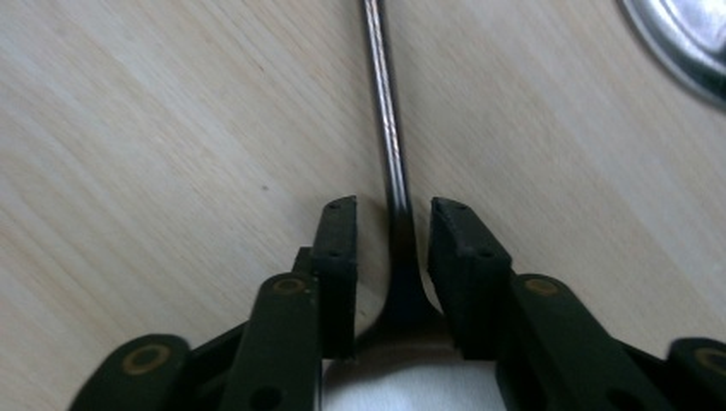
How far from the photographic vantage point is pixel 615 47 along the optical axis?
0.359 feet

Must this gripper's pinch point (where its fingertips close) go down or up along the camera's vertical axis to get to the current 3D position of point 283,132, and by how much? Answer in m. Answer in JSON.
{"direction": "up", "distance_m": 0.028}

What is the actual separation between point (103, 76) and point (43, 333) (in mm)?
83

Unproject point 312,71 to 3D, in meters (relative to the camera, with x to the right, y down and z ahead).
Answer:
(-0.014, -0.039, 0.107)

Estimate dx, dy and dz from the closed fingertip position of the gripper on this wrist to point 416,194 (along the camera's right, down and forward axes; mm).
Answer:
(8, -10, 1)

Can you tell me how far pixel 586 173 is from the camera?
115mm

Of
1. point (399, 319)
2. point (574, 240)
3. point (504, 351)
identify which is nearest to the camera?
point (504, 351)

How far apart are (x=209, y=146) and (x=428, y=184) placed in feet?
0.218

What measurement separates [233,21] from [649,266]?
5.91 inches

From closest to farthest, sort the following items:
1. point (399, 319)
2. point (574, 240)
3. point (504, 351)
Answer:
point (504, 351) → point (399, 319) → point (574, 240)

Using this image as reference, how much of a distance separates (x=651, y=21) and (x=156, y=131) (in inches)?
5.79

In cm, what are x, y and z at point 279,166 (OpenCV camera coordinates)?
(-2.5, -1.1, 11.1)

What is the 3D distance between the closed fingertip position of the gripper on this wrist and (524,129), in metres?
0.050

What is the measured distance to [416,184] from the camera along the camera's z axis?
0.114 metres

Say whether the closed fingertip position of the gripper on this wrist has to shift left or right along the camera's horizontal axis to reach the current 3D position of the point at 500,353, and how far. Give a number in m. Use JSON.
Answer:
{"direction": "right", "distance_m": 0.018}

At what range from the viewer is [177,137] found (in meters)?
0.109

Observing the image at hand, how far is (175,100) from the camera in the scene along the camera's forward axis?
0.350ft

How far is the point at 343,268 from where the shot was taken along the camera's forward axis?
7.2 centimetres

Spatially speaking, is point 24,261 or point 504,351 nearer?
point 504,351

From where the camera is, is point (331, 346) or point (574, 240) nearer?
point (331, 346)

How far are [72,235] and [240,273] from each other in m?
0.052

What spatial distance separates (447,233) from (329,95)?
0.054 meters

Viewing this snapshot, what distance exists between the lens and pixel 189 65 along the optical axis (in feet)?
0.345

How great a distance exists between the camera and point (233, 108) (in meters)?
0.108

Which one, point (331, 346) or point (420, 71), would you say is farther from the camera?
point (420, 71)

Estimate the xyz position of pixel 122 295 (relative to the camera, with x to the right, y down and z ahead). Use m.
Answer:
(-0.076, 0.028, 0.116)

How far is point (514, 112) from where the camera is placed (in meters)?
0.112
